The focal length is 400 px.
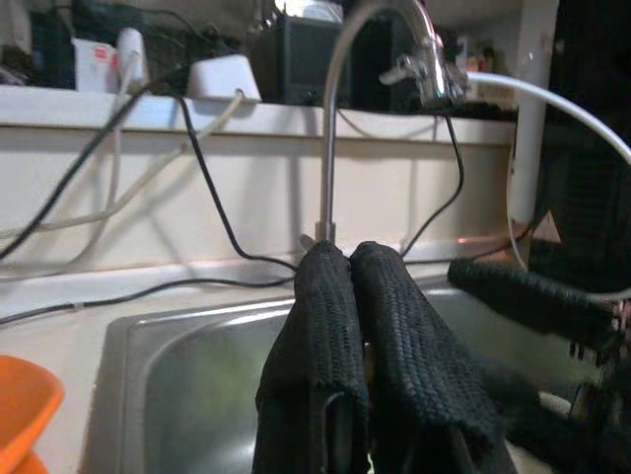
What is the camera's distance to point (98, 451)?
0.813 feet

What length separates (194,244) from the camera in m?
0.528

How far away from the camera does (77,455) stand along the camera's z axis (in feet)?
0.804

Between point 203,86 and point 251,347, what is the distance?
0.303 meters

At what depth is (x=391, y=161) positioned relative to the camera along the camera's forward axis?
0.628 m

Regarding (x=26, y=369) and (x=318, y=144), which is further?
(x=318, y=144)

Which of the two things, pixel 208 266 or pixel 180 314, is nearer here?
pixel 180 314

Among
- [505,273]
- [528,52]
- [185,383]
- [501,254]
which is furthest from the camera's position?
[501,254]

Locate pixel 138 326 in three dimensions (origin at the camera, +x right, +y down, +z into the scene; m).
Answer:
(-0.191, 0.091, 0.420)

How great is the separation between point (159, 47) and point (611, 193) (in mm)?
603

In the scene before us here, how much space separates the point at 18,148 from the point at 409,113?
49.1 centimetres

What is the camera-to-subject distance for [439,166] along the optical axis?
67.3 centimetres

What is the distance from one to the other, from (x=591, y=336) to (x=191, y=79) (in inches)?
17.72

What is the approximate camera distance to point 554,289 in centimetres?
19.4

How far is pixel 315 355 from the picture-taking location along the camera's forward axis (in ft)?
0.200

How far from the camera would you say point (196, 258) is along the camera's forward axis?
0.533 m

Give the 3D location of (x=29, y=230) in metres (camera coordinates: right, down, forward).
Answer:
(-0.276, -0.010, 0.375)

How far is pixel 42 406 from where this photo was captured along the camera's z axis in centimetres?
18.6

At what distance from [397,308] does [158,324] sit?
1.342ft

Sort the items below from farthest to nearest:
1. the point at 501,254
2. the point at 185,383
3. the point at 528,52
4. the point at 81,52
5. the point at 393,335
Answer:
the point at 501,254 → the point at 528,52 → the point at 81,52 → the point at 185,383 → the point at 393,335

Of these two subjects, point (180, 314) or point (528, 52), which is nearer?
point (180, 314)

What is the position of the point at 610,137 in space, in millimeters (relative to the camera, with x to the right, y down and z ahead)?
(284, -100, 384)

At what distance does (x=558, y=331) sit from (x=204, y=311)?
36.7cm
